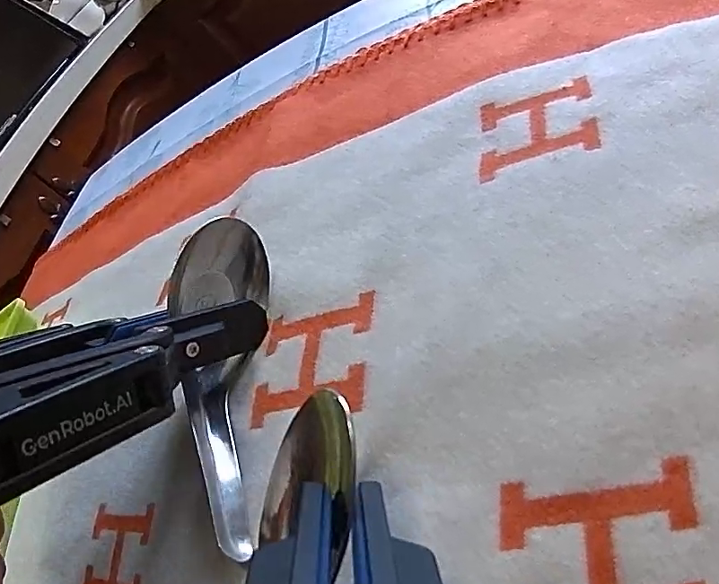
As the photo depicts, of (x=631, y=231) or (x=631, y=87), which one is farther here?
(x=631, y=87)

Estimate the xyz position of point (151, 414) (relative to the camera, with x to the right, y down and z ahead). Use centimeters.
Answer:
(-5.1, 2.9, 12.5)

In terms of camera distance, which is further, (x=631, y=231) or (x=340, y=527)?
(x=631, y=231)

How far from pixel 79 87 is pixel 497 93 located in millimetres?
642

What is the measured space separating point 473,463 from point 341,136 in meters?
0.180

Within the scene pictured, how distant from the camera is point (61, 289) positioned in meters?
0.387

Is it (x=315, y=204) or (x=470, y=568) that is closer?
(x=470, y=568)

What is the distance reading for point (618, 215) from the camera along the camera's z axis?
14.8 cm

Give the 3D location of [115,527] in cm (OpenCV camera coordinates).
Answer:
(-10.0, 9.4, 19.3)

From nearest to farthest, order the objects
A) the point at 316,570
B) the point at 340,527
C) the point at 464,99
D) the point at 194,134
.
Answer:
the point at 316,570 → the point at 340,527 → the point at 464,99 → the point at 194,134

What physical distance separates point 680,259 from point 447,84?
0.146 m

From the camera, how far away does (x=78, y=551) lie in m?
0.197

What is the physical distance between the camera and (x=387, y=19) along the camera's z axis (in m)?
0.336

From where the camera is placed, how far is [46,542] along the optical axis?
0.707 ft

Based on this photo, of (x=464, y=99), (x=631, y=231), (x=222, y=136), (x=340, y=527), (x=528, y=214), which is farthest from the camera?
(x=222, y=136)

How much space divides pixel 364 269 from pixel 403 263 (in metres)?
0.016

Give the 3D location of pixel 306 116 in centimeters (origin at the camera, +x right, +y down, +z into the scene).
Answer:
(-2.8, -9.8, 29.3)

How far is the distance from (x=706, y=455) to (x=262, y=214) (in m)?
0.212

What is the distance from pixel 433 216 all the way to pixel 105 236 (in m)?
0.294

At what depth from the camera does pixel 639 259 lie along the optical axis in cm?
13.6

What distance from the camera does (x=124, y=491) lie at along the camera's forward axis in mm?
201

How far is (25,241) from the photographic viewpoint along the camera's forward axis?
1.830ft

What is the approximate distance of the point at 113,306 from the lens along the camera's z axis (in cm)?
30.6
